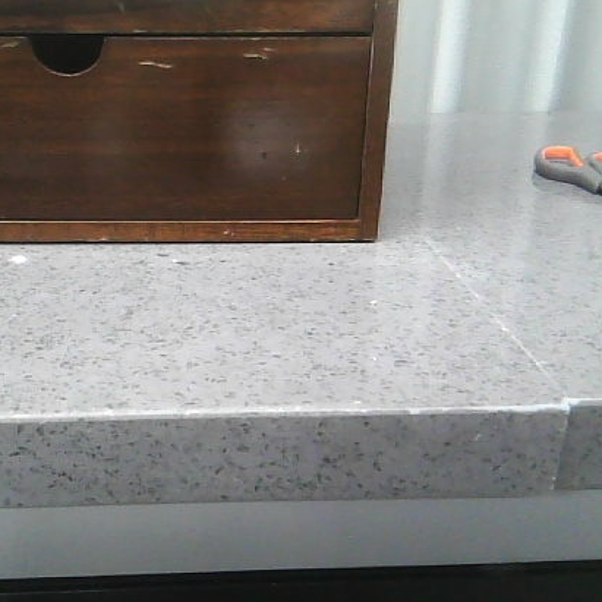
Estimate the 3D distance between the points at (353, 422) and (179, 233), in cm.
19.4
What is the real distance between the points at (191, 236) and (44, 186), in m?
0.087
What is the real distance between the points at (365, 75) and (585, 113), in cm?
69.0
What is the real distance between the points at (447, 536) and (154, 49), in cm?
27.9
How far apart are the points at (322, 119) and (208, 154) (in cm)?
6.5
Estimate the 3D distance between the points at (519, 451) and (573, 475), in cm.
2.8
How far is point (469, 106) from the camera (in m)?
0.953
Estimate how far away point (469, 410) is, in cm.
26.1
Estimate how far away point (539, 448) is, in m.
0.266
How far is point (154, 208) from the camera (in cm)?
41.4
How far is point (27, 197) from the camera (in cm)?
40.9
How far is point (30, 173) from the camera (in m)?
0.405
